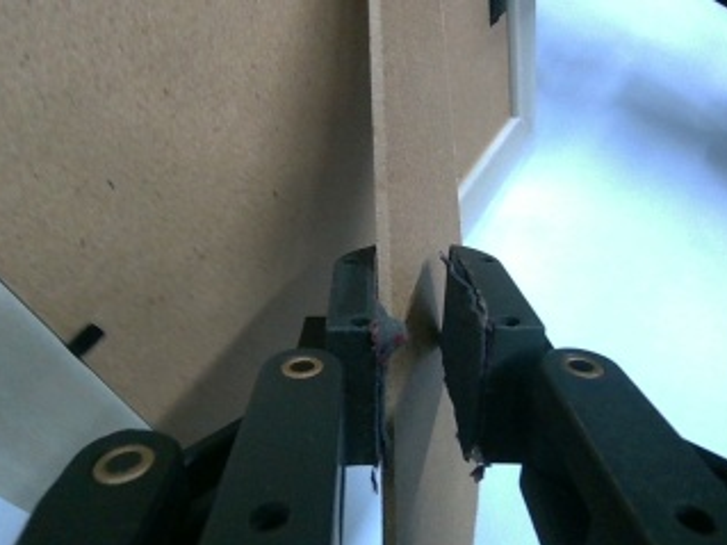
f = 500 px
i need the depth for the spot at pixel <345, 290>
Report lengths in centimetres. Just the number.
8.7

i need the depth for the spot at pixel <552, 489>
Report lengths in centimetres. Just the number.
6.6

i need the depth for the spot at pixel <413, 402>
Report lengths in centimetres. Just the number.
9.0

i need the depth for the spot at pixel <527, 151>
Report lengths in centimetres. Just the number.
27.0

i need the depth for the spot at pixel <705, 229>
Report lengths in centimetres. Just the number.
27.4

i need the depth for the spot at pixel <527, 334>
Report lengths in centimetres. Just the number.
7.4

